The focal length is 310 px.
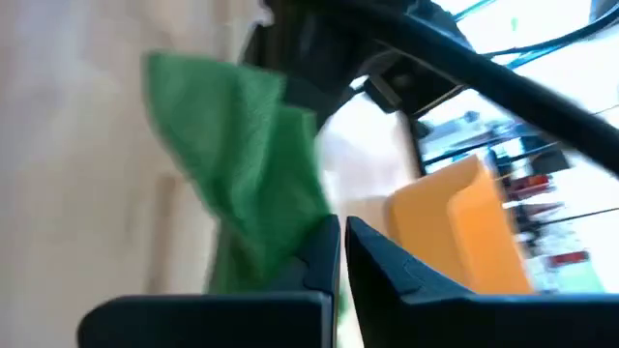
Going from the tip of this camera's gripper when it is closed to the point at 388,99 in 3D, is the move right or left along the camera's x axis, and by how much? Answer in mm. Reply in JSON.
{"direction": "right", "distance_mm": 36}

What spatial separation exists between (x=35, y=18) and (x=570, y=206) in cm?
310.9

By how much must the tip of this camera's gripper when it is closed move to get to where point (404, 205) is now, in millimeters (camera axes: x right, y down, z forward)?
(97, 17, 266)

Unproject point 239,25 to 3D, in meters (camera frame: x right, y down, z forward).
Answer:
(-0.062, -0.124, 0.257)

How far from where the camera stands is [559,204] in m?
2.439

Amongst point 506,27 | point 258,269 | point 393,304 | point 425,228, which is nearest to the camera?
point 393,304

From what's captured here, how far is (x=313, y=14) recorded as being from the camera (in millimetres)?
114

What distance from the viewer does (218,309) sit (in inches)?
1.39

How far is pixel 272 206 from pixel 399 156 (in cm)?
47.3

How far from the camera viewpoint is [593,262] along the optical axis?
2.289 meters

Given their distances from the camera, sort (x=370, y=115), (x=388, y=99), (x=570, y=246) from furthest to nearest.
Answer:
(x=570, y=246)
(x=370, y=115)
(x=388, y=99)

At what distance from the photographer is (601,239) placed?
7.531 ft

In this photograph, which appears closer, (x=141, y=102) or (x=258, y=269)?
(x=258, y=269)

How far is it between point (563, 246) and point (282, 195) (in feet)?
9.989

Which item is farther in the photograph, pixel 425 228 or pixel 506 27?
pixel 506 27

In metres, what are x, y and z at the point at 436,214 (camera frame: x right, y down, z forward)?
(0.134, 0.042, 0.344)

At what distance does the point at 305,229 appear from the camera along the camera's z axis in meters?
0.096

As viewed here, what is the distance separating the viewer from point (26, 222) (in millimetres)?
107

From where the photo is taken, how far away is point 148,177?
14.9 centimetres

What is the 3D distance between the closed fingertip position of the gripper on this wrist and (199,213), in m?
0.091

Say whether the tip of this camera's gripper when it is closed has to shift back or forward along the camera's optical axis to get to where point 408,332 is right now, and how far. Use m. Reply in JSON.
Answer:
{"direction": "back", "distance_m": 0.055}

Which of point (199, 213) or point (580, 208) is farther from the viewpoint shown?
point (580, 208)

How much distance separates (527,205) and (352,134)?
2.738 metres

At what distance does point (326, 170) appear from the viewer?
299mm

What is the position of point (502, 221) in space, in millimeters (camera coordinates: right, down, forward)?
(272, 66, 452)

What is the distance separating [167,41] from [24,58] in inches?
3.08

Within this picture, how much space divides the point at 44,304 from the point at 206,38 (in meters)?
0.180
